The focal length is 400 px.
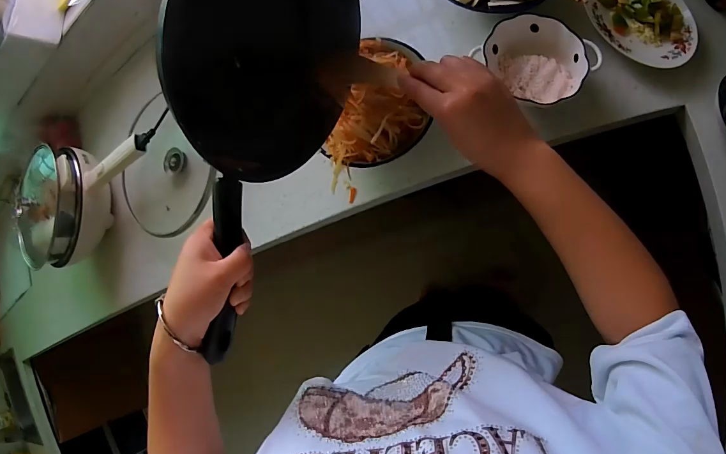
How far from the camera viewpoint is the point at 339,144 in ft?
1.649

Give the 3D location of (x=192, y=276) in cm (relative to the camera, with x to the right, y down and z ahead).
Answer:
(-13.4, 3.5, 28.8)

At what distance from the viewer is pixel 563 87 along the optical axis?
0.430 m

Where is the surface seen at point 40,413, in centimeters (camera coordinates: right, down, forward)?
(-145.7, 76.7, 117.6)

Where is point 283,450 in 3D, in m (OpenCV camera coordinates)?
(-0.062, 0.171, 0.266)

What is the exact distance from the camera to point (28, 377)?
119.0 centimetres

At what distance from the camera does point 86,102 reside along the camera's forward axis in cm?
86.0

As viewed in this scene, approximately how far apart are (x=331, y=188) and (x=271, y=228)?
0.387 feet

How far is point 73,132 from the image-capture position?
880 millimetres

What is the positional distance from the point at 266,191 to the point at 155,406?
38.6 centimetres

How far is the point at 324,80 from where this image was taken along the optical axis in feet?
1.432

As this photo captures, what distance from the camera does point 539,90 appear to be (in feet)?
1.487

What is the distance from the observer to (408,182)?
54.3 centimetres

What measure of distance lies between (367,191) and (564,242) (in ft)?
1.061

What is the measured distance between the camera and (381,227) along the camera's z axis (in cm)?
137.2
